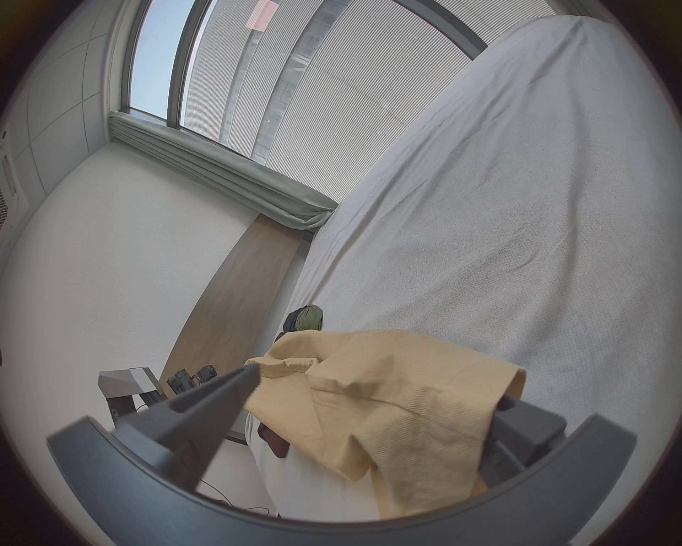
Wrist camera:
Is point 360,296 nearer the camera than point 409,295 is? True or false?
False
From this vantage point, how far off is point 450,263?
21.5 centimeters
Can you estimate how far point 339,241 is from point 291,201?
71.1 centimeters
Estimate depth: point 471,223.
20.8 centimeters
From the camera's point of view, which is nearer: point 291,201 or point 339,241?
Point 339,241
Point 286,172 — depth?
120.3 centimeters
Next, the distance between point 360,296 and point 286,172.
120.7 centimeters
